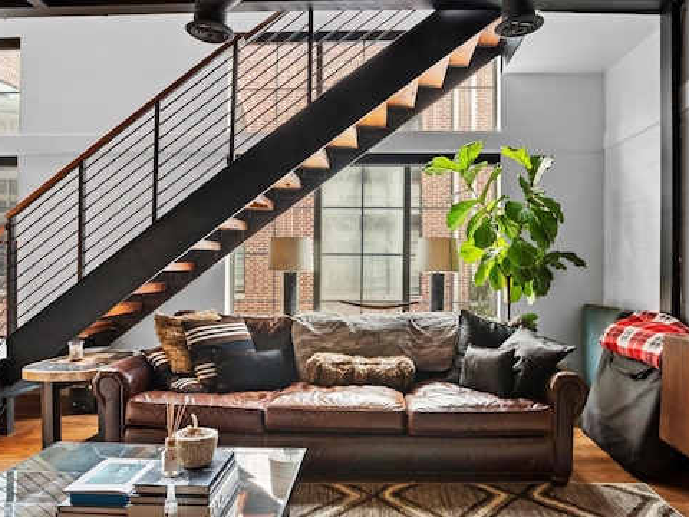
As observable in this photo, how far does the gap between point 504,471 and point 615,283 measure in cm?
242

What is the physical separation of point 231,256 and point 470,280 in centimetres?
218

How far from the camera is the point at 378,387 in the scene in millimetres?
3695

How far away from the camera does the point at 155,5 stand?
159 inches

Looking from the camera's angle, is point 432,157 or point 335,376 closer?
point 335,376

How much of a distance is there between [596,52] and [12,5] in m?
4.25

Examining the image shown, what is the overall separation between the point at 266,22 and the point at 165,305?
258 cm

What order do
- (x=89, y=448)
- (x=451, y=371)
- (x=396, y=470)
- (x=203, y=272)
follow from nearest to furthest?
(x=89, y=448), (x=396, y=470), (x=451, y=371), (x=203, y=272)

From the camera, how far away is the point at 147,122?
197 inches

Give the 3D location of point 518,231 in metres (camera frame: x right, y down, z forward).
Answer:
(1.28, -0.19, 4.37)

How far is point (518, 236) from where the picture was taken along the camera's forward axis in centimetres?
438

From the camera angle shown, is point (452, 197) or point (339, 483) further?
point (452, 197)

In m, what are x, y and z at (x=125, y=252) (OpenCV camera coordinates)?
(-1.44, -0.04, 4.01)

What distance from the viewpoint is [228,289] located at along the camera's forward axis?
5510mm

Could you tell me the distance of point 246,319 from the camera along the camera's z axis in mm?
4121

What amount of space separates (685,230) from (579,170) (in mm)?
1584

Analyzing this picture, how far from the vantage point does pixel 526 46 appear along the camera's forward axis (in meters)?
4.66

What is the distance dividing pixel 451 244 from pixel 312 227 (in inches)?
57.6

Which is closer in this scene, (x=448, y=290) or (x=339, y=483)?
(x=339, y=483)

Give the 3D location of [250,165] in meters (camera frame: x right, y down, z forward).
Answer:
(-0.61, -0.61, 3.96)

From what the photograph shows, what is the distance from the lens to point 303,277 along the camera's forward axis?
550 centimetres

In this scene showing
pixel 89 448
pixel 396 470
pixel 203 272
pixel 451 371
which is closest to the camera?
pixel 89 448

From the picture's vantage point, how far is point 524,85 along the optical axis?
17.3 ft
